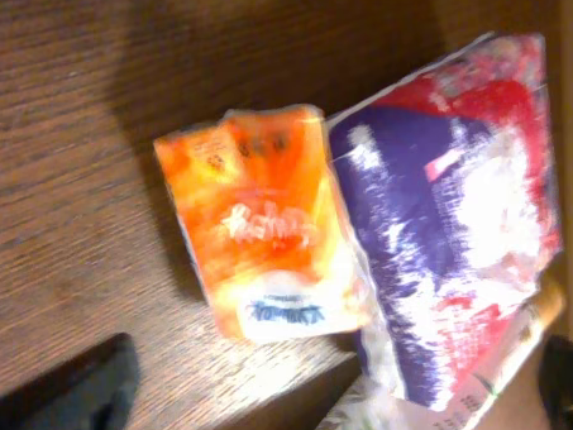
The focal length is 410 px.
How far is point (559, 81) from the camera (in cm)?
31.4
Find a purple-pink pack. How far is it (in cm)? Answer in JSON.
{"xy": [442, 151], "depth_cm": 14.8}
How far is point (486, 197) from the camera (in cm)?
16.3
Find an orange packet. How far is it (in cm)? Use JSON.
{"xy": [253, 187], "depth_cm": 13.6}
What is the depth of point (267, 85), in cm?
16.4
